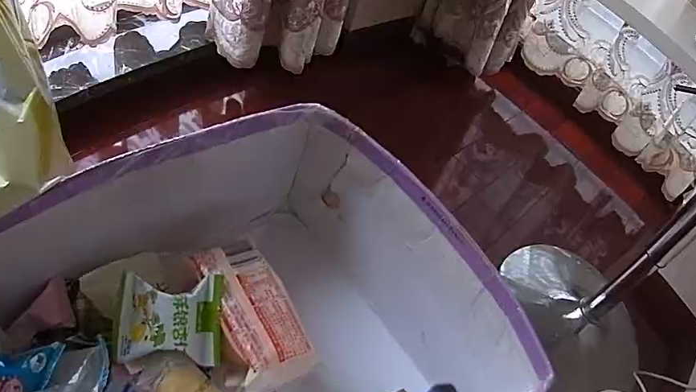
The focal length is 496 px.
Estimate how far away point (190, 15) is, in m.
1.192
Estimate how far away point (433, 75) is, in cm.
154.4
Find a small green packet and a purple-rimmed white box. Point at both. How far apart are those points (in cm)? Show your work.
Small green packet: at (166, 320), depth ≈ 29.3 cm
Purple-rimmed white box: at (445, 237), depth ≈ 29.8 cm
Difference across the image ≈ 17.9 cm
Depth difference = 29.8 - 29.3 = 0.5 cm
Total distance = √(difference across the image² + depth difference²) = √(17.9² + 0.5²) = 17.9 cm
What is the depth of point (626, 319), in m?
0.981
